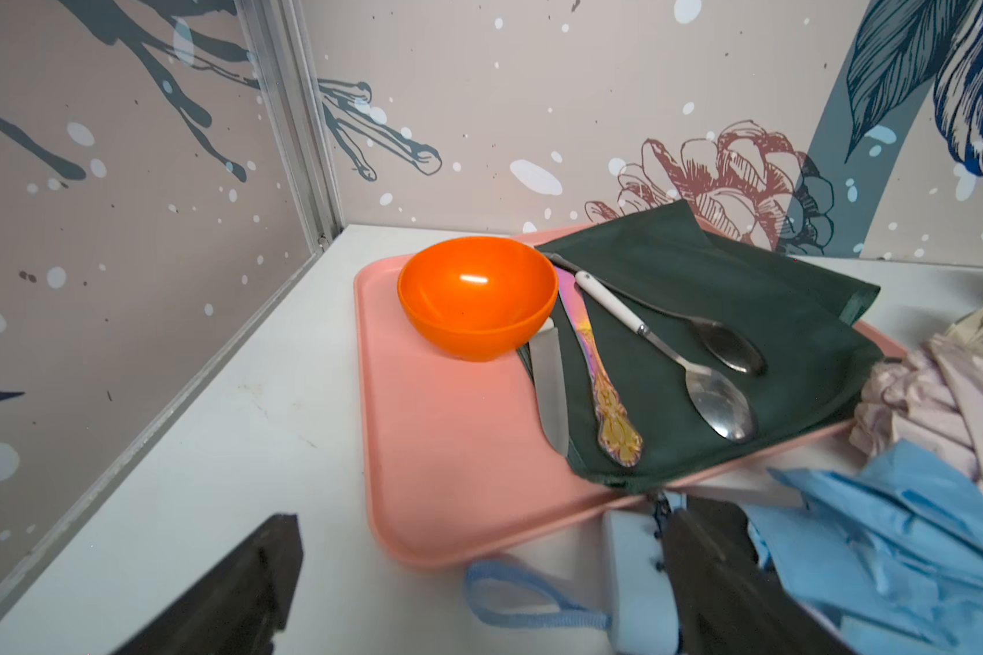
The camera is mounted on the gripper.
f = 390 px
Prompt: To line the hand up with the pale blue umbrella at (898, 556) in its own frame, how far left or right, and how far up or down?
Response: Right 15.2 centimetres, down 5.3 centimetres.

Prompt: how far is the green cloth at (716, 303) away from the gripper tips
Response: 29.8 centimetres.

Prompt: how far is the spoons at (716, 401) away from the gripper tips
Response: 21.7 centimetres.

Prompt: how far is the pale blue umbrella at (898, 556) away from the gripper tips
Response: 16.3 centimetres.

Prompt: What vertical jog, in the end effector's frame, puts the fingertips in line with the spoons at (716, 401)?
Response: Down 7.7 centimetres.

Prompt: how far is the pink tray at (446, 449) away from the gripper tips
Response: 14.7 centimetres.

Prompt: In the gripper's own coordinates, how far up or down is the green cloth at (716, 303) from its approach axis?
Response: Down 5.4 centimetres.

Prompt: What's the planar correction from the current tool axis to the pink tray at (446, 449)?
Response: Left 2.3 centimetres, down 9.2 centimetres.

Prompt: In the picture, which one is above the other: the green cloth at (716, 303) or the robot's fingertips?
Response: The green cloth at (716, 303).

